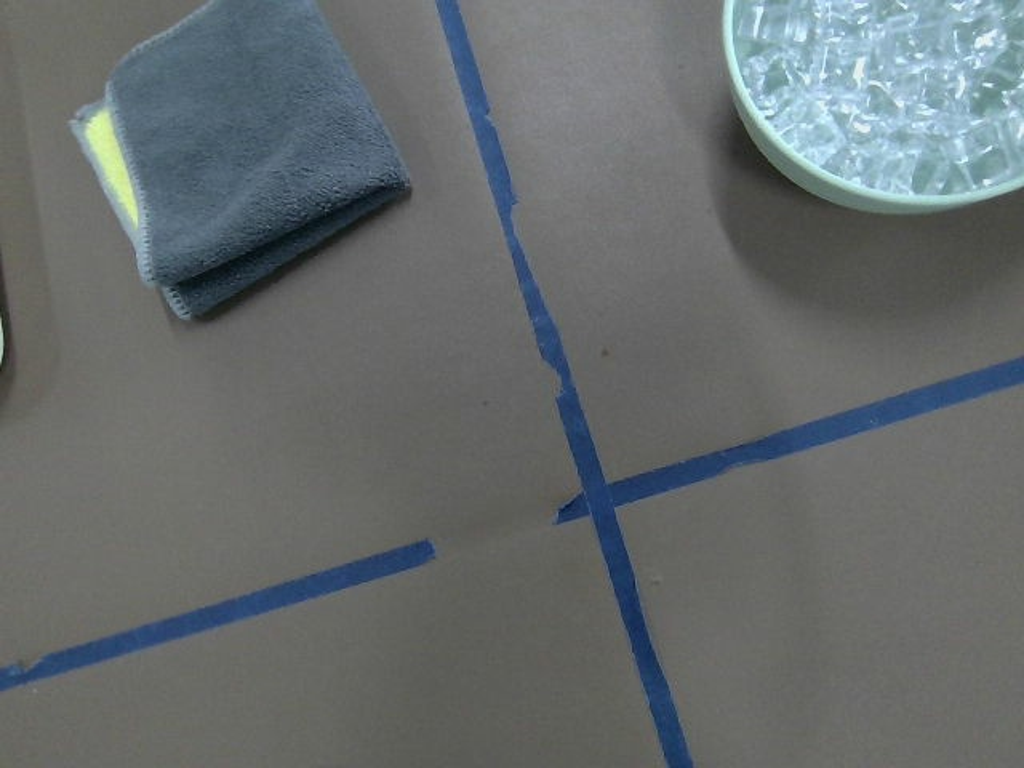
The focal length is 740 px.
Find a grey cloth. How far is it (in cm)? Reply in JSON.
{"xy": [258, 148], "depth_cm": 33.0}
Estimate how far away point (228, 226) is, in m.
0.319
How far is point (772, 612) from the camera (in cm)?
29.0
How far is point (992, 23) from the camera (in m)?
0.273
